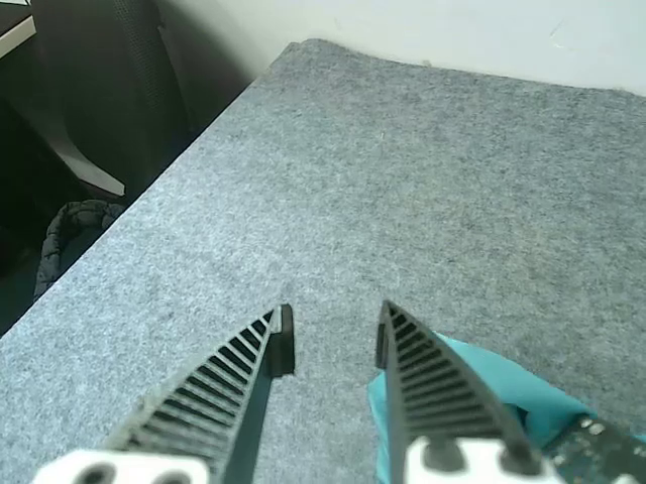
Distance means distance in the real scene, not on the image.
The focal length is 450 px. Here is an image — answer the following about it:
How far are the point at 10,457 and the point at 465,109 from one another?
1.568 feet

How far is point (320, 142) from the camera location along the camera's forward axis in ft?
1.505

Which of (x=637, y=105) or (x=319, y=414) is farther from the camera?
(x=637, y=105)

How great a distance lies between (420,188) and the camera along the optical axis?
39.7cm

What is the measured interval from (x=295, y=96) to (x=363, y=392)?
13.50 inches

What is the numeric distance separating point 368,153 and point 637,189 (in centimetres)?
22.0

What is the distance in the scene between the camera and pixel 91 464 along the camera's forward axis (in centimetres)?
7.1

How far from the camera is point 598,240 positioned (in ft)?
1.092

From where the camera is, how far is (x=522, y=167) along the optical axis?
0.386m

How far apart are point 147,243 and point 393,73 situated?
312 mm

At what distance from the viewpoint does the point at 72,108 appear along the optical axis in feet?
2.544

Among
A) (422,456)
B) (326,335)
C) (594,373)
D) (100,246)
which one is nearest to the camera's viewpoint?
(422,456)

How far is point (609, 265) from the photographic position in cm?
32.0

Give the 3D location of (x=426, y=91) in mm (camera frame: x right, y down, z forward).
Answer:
(108, -157, 470)

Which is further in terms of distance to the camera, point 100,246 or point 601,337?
point 100,246

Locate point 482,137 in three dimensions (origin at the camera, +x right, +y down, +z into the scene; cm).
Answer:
(14.7, -9.6, 41.6)

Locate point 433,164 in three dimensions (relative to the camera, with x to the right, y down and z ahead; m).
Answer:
(0.101, -0.071, 0.410)

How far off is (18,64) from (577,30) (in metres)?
0.876

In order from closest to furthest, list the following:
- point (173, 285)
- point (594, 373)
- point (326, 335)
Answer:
point (594, 373)
point (326, 335)
point (173, 285)

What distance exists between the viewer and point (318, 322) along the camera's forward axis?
34.1cm

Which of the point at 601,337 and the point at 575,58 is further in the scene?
the point at 575,58

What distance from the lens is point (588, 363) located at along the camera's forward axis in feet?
0.937

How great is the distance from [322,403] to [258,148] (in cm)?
27.4
